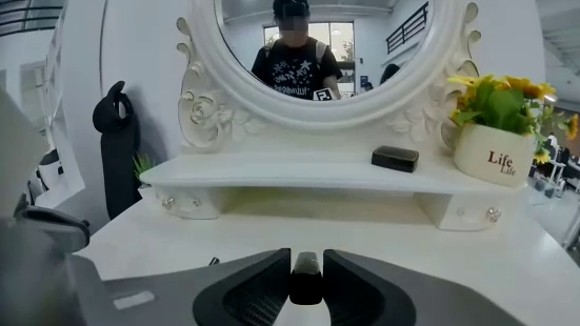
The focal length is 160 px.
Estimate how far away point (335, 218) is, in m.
0.260
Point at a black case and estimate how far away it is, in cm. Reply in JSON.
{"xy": [394, 158], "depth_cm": 21.1}
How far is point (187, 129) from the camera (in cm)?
30.4
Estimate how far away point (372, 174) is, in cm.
20.6
